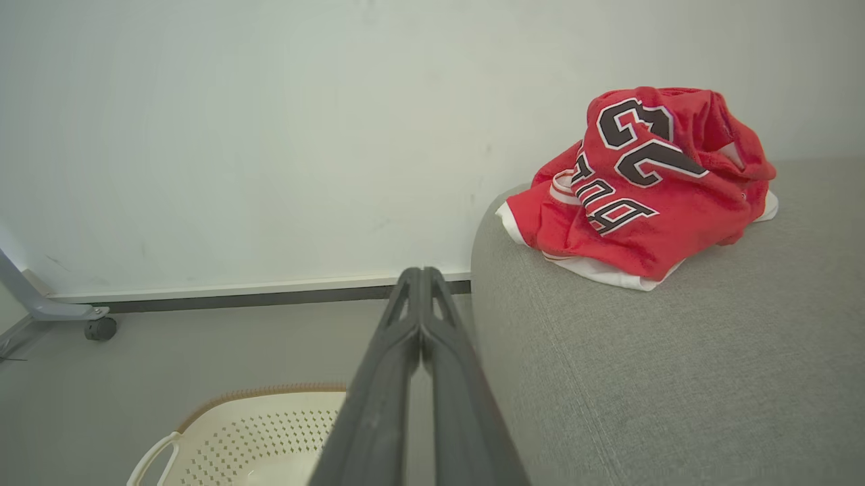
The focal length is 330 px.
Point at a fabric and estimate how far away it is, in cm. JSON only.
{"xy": [653, 193], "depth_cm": 28.0}
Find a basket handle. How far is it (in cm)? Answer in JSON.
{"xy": [169, 439], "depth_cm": 40.2}
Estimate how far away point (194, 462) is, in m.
0.427
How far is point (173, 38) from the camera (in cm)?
51.4
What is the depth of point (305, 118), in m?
0.585
